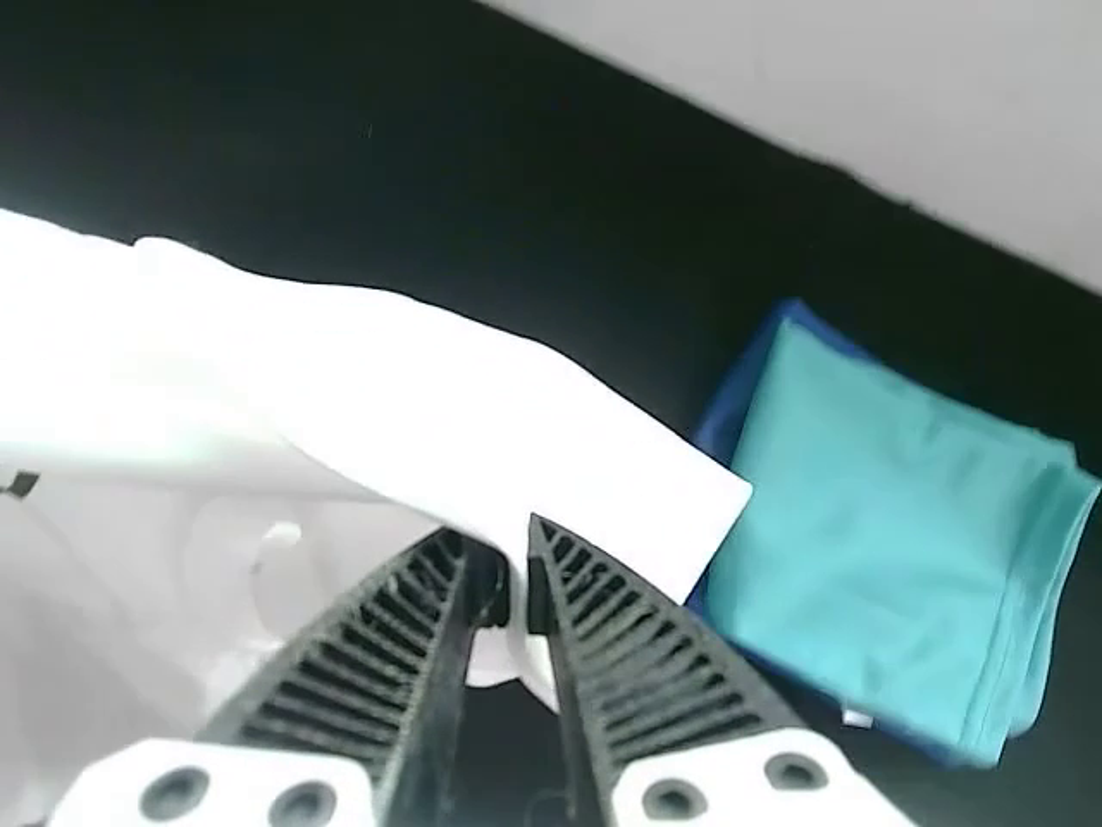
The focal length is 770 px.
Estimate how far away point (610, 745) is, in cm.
8.3
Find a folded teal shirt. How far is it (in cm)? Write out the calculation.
Location: (877, 519)
Edges: (700, 447), (1053, 633)
Apparent size = √((1053 - 700)² + (633 - 447)²) = 399 px
Actual size ≈ 17.6 cm
Distance = focal length · actual size / apparent size = 770 · 17.6 / 399 = 34.0 cm
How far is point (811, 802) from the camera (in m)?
0.073
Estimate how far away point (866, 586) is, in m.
0.340
